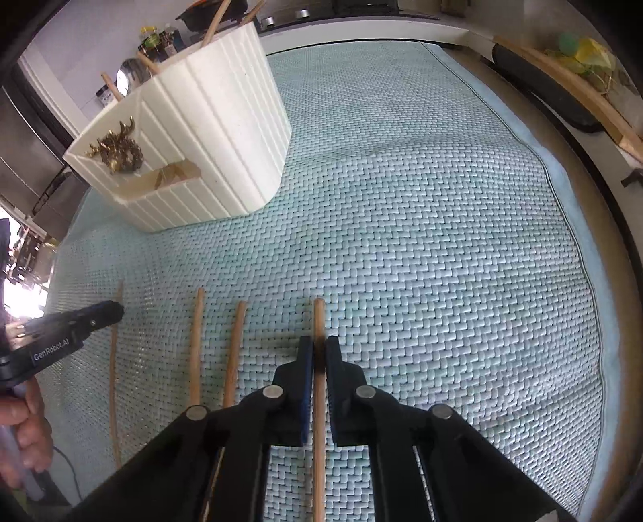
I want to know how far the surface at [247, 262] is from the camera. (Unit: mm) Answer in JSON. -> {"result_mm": 157}
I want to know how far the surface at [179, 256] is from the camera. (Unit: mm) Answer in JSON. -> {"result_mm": 172}
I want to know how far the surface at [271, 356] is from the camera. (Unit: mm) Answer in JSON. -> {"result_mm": 130}
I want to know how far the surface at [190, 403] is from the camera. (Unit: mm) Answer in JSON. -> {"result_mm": 125}
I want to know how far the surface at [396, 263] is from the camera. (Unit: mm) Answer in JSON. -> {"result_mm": 138}
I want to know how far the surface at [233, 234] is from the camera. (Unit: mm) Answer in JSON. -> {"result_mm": 168}
